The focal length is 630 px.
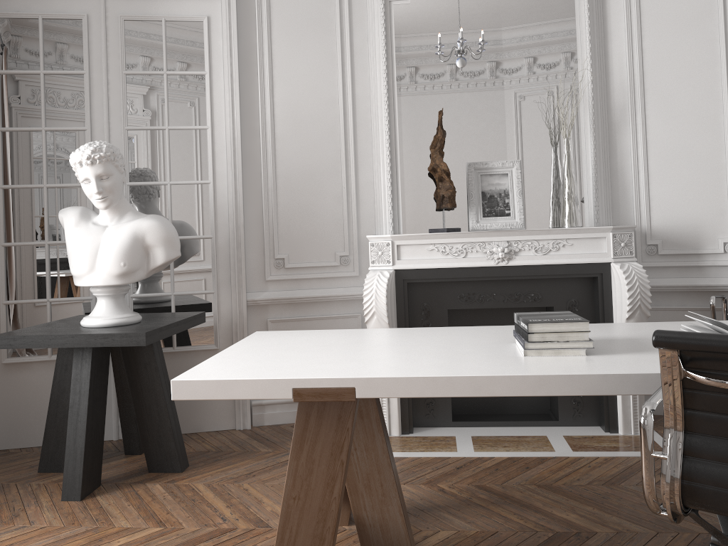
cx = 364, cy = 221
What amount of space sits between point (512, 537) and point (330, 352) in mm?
1008

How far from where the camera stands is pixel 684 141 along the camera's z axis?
374 cm

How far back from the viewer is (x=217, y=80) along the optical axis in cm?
384

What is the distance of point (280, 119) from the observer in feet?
13.0

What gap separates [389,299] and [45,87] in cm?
236

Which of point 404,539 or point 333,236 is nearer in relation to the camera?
point 404,539

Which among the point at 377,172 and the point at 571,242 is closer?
the point at 571,242

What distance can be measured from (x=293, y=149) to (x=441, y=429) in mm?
1913

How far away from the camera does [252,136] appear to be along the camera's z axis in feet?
12.9

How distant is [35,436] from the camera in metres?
3.62

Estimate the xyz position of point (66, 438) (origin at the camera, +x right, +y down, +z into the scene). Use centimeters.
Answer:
(-137, 100, 289)

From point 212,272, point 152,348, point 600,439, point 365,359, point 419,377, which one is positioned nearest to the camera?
point 419,377

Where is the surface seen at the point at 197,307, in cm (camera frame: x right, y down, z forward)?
(-100, 52, 379)

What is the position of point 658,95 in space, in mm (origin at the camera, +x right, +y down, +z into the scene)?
(1779, -763, 3793)

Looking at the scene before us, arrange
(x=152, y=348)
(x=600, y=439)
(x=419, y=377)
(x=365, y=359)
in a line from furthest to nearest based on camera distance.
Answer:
(x=600, y=439) → (x=152, y=348) → (x=365, y=359) → (x=419, y=377)

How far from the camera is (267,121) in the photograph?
12.9 ft

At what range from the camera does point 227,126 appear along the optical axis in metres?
3.83

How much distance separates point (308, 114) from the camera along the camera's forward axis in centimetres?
399

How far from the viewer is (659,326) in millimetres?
2421

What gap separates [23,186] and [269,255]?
1464mm

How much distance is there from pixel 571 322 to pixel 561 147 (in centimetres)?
217

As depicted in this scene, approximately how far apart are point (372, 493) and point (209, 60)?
273 cm

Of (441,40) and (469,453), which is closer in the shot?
(469,453)
